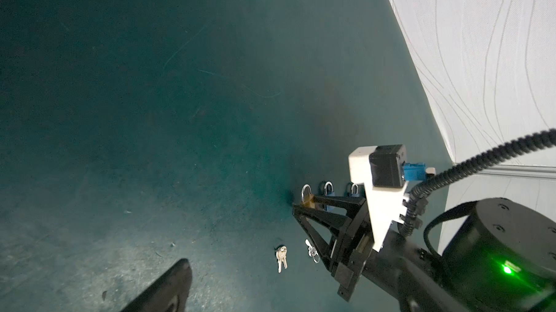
The key at column 281, row 251 is positioned to the gripper's left.
Counting only the direction the gripper points, the key at column 281, row 251 is ahead of the jaw tips by 5.3 inches.
